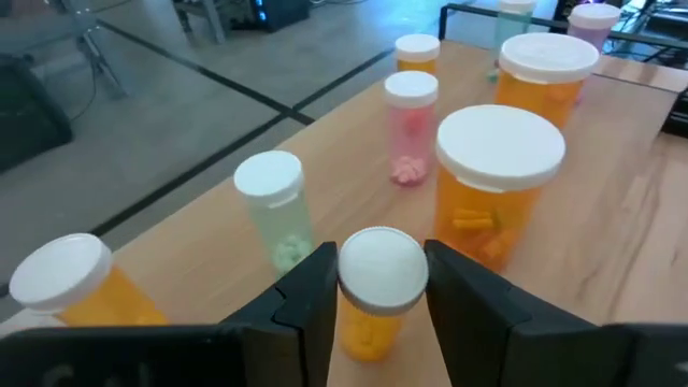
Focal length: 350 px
Does the white cap at pixel (382, 269) sit beyond the 0.6 feet mark from the camera? Write 1 for yes and 0 for no.
0
Quick one: depth of point (184, 142)? Round it.
7 feet
Please compare point (310, 79) and the small orange bottle at pixel (371, 328) and say which is nearer to the camera.
The small orange bottle at pixel (371, 328)
